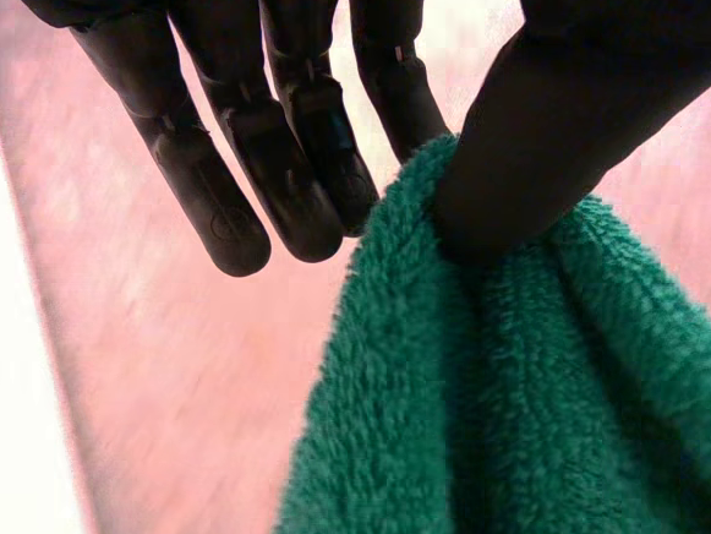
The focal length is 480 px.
Operator: Relative to the camera, is the spot at 5,169 nearer than the spot at 290,387? Answer yes or no.
Robot: No
Operator: Which is nearer to the camera, would you say: the spot at 141,417 or the spot at 65,75? Answer in a sentence.
Robot: The spot at 141,417 is in front.
Operator: How far into the scene is the spot at 14,297, counting from the camera? Round it. Answer in a sentence.
Robot: It's roughly 58 cm from the lens.
Operator: Guess how far the spot at 690,131 is from the lens. Round it. Tell me briefly.
Robot: Roughly 61 cm from the viewpoint.
Operator: Let me know the depth of the spot at 125,254. Round it. Tell me briefly.
Robot: 62 cm, roughly.
Operator: Distance, the spot at 65,75 to the spot at 690,131? Round it. Answer in a sentence.
Robot: It's about 91 cm.
Operator: How far does the spot at 125,254 sit from the spot at 14,297? Round it. Answer in a sentence.
Robot: They're about 13 cm apart.
